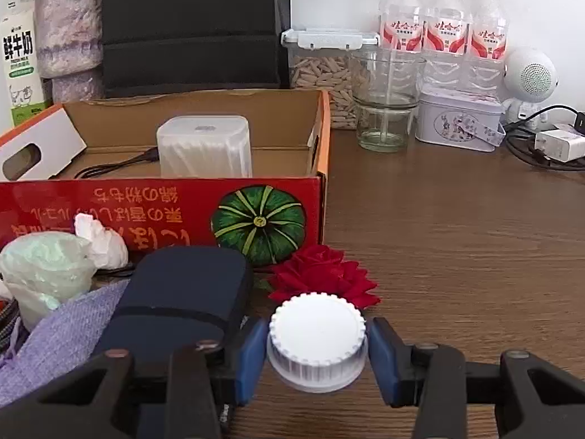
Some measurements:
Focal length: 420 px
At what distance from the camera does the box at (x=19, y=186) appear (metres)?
About 0.238 meters
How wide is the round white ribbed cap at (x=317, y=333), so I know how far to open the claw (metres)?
About 0.030 meters
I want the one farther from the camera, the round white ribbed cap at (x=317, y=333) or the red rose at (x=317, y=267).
The red rose
